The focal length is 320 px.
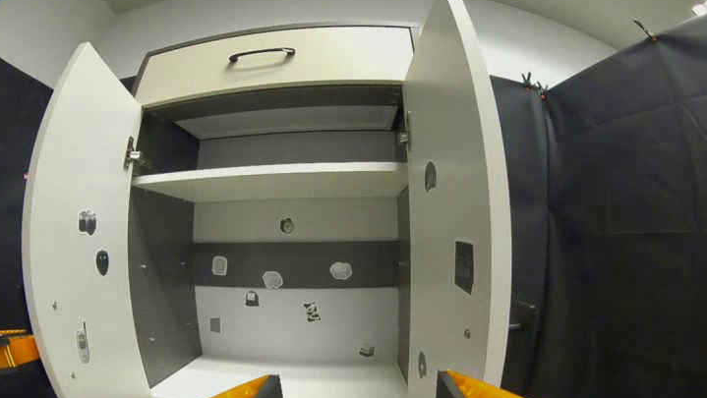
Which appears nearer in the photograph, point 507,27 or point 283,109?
point 283,109

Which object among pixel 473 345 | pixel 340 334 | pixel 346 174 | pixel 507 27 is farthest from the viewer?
pixel 507 27

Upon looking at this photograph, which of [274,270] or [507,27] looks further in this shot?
[507,27]

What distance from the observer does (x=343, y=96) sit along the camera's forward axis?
52.4 centimetres

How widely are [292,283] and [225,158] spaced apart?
375mm

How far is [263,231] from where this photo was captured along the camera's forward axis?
0.708 metres

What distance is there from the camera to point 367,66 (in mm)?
475

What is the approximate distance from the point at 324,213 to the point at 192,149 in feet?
1.208

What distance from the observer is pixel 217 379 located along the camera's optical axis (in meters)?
0.481

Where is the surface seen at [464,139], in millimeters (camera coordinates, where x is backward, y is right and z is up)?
(-219, 81, 52)

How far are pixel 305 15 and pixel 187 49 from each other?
1.008 m

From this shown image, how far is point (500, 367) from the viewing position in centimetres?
15.7

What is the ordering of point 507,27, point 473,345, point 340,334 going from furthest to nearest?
point 507,27
point 340,334
point 473,345

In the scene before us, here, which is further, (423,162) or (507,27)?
(507,27)

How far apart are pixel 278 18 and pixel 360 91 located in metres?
1.095

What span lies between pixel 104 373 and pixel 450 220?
1.615 feet

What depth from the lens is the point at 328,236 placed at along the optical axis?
2.349 feet

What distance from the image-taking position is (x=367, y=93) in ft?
1.673

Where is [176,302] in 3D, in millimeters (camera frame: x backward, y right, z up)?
(-559, -378, -236)

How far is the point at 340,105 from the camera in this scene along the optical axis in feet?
1.844

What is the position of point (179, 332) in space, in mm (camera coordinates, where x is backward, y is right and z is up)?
(-541, -375, -310)

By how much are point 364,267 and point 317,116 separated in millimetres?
393

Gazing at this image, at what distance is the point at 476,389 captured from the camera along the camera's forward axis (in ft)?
0.348
